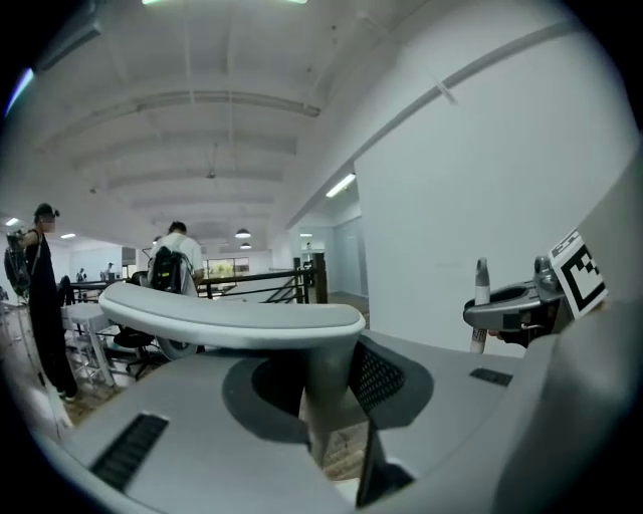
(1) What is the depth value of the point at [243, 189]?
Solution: 160.5 in.
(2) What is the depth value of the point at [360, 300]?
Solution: 146.8 in.
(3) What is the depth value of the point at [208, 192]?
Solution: 146.5 in.
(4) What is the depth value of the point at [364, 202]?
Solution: 52.3 in.
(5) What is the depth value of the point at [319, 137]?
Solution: 73.4 in.
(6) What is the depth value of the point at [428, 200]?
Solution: 31.6 in.
